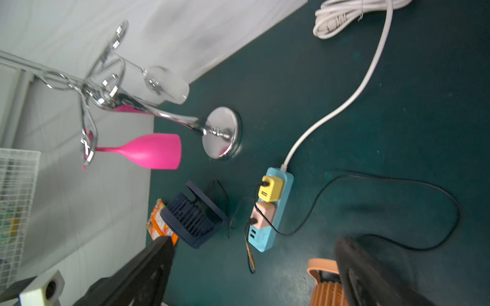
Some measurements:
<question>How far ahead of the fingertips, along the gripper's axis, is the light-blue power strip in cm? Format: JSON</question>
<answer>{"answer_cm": 18.0}</answer>
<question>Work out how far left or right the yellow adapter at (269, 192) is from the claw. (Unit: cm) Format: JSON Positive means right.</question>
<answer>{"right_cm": 4.0}</answer>
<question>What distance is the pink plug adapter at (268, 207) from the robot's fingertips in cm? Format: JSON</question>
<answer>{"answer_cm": 24.5}</answer>
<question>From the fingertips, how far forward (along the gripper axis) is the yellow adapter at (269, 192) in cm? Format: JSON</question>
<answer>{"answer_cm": 19.0}</answer>
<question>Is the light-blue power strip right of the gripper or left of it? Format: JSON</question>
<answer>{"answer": "right"}</answer>
